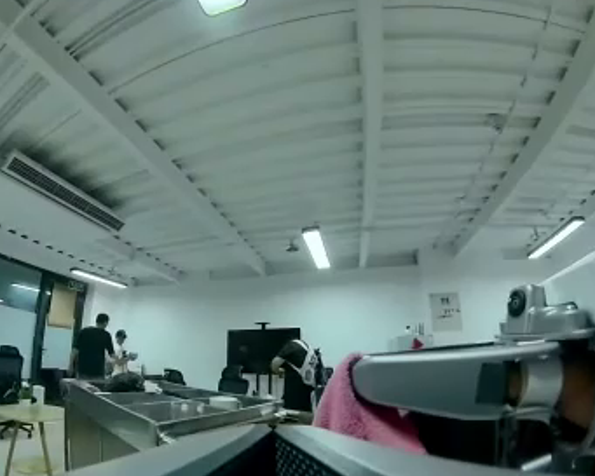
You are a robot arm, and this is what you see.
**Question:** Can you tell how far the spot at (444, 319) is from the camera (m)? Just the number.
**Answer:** 3.49

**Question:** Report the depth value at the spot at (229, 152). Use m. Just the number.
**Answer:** 2.44

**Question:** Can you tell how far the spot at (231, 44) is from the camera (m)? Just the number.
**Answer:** 1.61

